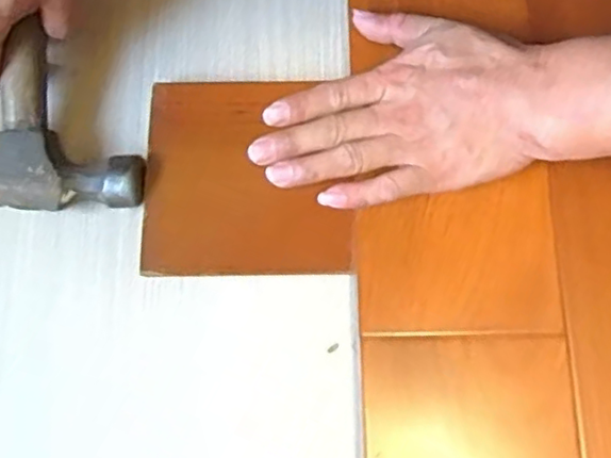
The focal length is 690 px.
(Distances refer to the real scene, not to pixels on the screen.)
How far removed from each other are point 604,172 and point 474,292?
115mm

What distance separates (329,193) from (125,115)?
15.0 centimetres

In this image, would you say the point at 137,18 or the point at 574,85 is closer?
the point at 574,85

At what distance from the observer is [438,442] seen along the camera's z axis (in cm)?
40.9

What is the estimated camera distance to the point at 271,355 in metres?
0.438

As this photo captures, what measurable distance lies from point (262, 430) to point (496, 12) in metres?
0.311

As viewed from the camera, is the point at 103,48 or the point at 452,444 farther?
the point at 103,48

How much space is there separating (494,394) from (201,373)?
6.87 inches

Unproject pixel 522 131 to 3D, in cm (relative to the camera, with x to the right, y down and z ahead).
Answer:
(12.2, -5.5, 38.7)

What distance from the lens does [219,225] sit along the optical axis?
1.430ft

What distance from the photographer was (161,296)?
0.434 m

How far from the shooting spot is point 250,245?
17.14 inches

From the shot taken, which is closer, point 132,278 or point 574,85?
point 574,85

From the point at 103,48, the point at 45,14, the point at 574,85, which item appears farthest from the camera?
the point at 103,48

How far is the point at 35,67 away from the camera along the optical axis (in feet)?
1.395

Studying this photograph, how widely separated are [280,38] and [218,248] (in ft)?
0.501

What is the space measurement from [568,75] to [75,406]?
34.4 centimetres

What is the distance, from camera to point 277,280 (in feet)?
1.438

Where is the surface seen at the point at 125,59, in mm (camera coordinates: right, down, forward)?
(-124, -117, 468)

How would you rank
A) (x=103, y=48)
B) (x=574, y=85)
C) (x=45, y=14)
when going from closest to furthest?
(x=574, y=85), (x=45, y=14), (x=103, y=48)

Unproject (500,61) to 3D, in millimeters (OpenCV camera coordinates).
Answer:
(113, -97, 395)

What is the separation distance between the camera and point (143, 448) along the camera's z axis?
425mm

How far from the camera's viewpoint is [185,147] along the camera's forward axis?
0.441 meters
